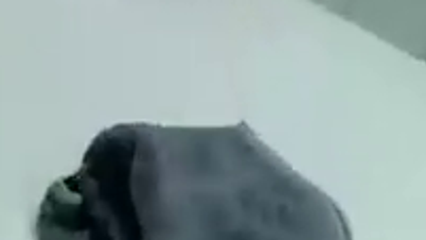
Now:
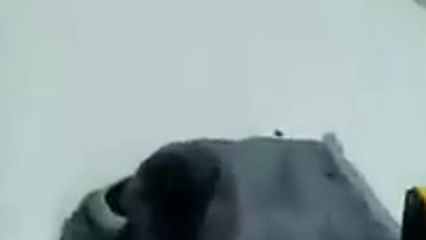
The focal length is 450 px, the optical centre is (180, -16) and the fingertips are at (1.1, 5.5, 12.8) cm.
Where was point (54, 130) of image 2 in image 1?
[18, 146]
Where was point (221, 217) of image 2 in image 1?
[143, 171]
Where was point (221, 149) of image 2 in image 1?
[143, 129]
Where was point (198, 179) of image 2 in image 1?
[123, 147]
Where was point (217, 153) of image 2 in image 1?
[137, 129]
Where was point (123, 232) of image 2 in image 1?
[82, 205]
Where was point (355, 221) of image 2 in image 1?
[265, 179]
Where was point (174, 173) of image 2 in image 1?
[108, 148]
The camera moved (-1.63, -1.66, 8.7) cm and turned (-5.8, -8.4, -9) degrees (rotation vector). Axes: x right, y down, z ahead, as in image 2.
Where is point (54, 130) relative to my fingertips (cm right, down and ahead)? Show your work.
In image 1: (18, 146)
Lens distortion: too large to triangulate
Estimated depth ≈ 30.0 cm
Right of the camera ≈ -9.1 cm
Down from the camera ≈ 10.4 cm
Offset = (right, down, depth) - fingertips = (-9.1, 10.4, 30.0) - (1.1, 5.5, 12.8) = (-10.2, 4.9, 17.2) cm
Between the fingers? no
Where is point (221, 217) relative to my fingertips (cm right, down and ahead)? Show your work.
In image 1: (143, 171)
Lens distortion: too large to triangulate
Estimated depth ≈ 17.6 cm
Right of the camera ≈ 1.8 cm
Down from the camera ≈ 10.1 cm
Offset = (right, down, depth) - fingertips = (1.8, 10.1, 17.6) - (1.1, 5.5, 12.8) = (0.7, 4.6, 4.8) cm
Between the fingers? no
